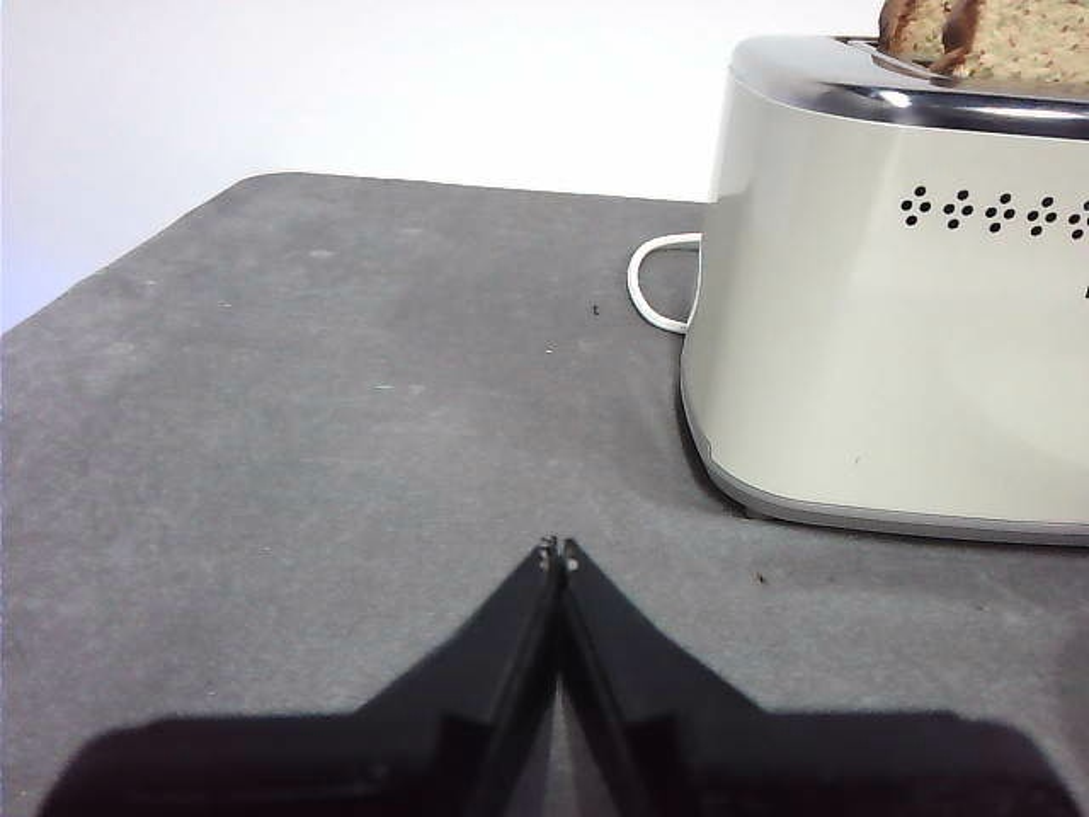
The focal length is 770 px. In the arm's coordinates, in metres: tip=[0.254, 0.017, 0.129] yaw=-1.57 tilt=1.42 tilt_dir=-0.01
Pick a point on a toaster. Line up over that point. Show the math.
Toaster: pixel (894, 307)
Spot straight below the gripper: below the picture
Error right in the picture ≈ 0.117 m
Error up in the picture ≈ 0.148 m
Picture right, in the arm's axes = (cos(yaw), sin(yaw)) = (cos(-1.57), sin(-1.57)) = (0.001, -1.000)
Picture up, in the arm's axes = (-sin(yaw), cos(yaw)) = (1.000, 0.001)
Move = error right · picture right + error up · picture up = 0.117 · (0.001, -1.000) + 0.148 · (1.000, 0.001) = (0.148, -0.117) m
Goal = tip + move = (0.254, 0.017) + (0.148, -0.117) = (0.402, -0.100) m
Length of the move = √(0.148² + (-0.117)²) = 0.189 m
Lined up before the move (within 0.02 m)? 0.189 ≥ 0.02, so no
